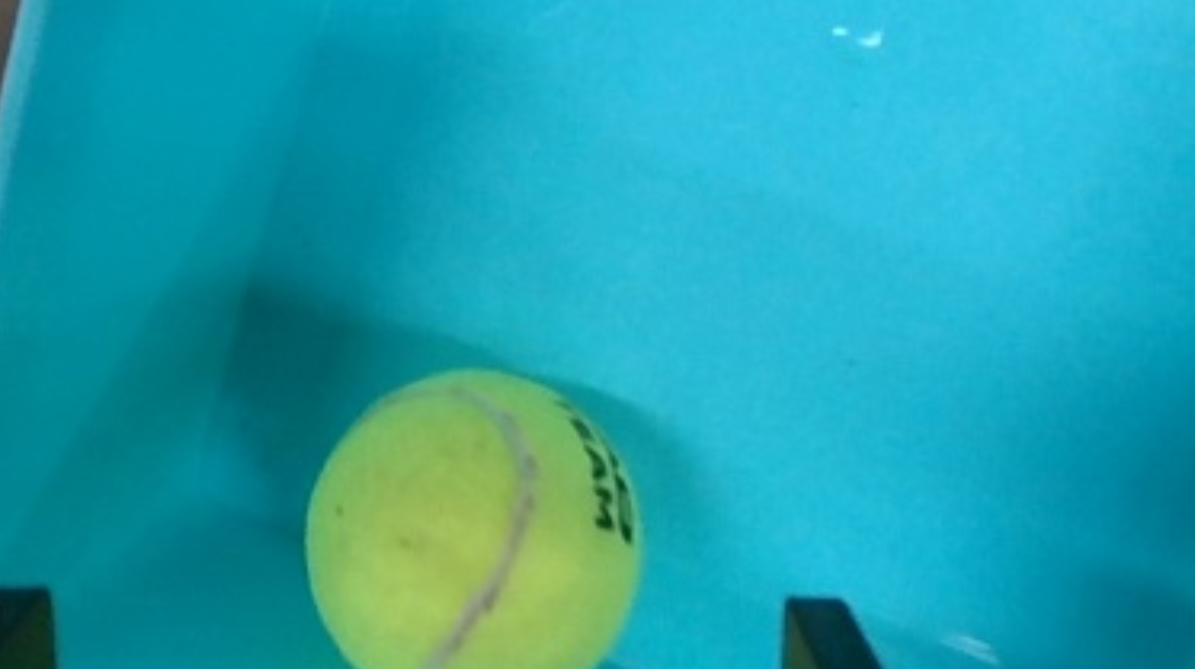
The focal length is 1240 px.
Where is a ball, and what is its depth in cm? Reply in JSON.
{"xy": [475, 545], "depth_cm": 21.6}
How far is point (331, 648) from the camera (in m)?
0.254
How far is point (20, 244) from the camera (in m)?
0.186
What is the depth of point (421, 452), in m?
0.224
